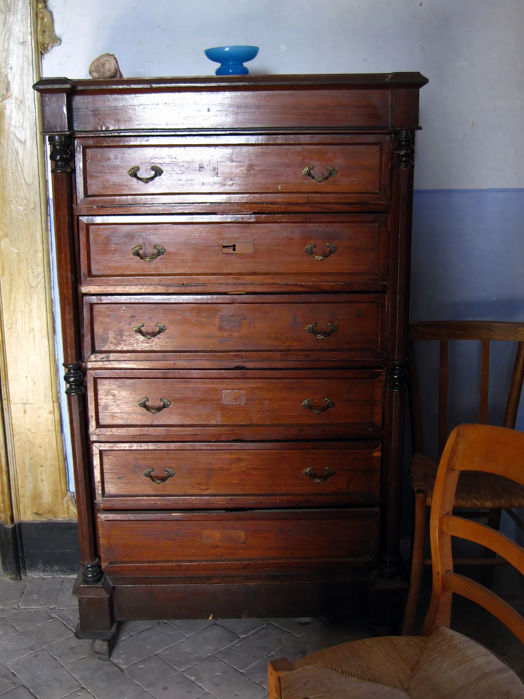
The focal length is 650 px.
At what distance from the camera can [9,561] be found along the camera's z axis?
9.38 ft

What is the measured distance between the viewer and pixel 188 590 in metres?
2.33

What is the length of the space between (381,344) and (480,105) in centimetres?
116

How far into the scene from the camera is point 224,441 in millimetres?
2249

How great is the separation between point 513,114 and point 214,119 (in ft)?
4.34

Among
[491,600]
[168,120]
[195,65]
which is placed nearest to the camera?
[491,600]

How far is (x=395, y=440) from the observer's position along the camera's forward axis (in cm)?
224

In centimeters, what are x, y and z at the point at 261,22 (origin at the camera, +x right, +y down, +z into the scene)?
(0, -128, 258)

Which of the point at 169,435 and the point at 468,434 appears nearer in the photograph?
the point at 468,434

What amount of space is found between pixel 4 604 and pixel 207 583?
3.16ft

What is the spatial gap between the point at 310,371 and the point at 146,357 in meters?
0.56

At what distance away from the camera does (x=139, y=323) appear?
2.18 metres

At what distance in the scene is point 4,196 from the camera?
8.70 feet

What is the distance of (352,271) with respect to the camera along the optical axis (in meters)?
2.15

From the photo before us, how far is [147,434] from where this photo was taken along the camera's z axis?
88.1 inches

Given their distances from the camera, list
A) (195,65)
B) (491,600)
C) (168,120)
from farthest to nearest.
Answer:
(195,65) > (168,120) > (491,600)

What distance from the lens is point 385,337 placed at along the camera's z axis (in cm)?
219

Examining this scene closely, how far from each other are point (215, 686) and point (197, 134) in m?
1.83

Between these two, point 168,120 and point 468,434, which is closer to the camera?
point 468,434

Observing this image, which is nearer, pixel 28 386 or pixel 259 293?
pixel 259 293

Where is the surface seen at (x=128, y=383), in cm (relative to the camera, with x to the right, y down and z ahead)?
(-46, 12, 222)

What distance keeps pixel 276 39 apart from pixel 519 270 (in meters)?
1.37

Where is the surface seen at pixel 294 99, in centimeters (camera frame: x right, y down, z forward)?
(10, -78, 206)
